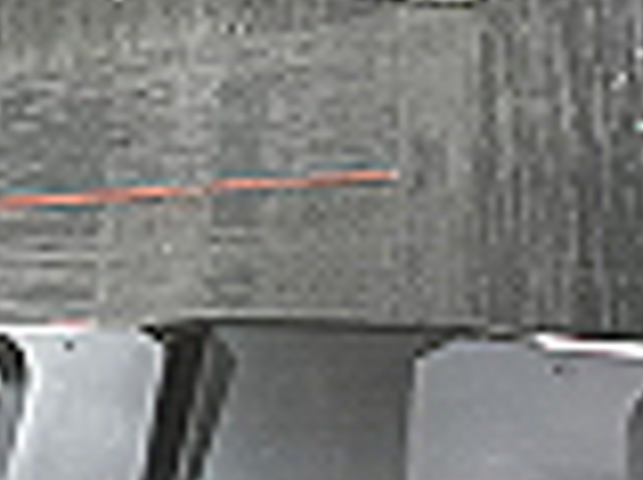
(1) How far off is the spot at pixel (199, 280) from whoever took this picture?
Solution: 0.840 m
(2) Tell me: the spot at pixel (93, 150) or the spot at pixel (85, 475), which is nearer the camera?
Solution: the spot at pixel (85, 475)
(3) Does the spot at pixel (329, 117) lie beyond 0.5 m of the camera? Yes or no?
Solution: yes
